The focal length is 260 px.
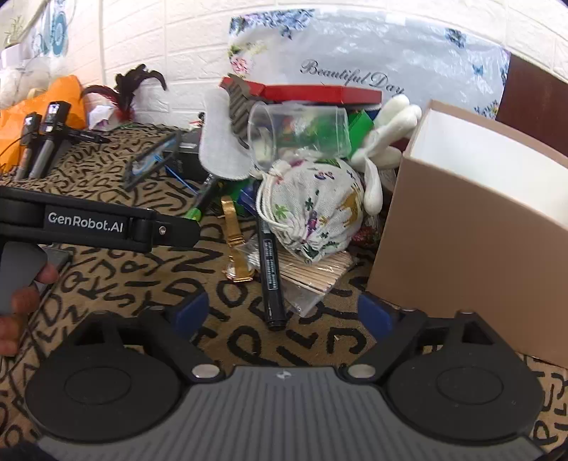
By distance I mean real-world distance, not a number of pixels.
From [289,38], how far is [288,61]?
4.3 cm

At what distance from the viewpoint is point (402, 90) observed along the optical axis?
33.7 cm

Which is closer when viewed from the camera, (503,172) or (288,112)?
(288,112)

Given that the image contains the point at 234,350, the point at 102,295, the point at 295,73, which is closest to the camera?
the point at 234,350

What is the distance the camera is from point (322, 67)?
37.2 centimetres

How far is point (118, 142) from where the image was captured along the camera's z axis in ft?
1.645

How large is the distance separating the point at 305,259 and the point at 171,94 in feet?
1.944

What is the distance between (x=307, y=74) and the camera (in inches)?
15.40

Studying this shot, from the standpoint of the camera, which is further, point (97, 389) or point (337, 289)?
point (337, 289)

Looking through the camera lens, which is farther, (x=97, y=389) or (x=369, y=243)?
(x=369, y=243)

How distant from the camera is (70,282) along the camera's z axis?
0.647 feet

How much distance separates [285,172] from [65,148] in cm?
60.1

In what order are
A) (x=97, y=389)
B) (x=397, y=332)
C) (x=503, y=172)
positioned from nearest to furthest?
(x=97, y=389)
(x=397, y=332)
(x=503, y=172)

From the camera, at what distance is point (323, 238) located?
0.598ft

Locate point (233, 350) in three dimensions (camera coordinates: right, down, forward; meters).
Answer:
(-0.034, 0.081, 0.164)

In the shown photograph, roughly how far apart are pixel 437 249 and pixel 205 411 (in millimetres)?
152

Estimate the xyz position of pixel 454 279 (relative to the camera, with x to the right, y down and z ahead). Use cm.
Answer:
(11.2, 3.2, 14.7)

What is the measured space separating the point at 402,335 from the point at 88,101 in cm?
105.7

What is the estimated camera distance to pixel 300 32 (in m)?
0.346

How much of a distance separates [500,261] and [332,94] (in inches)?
8.29

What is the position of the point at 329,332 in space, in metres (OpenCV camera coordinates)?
(0.032, 0.071, 0.176)

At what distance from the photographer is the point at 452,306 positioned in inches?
6.28

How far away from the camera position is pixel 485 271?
0.421 feet
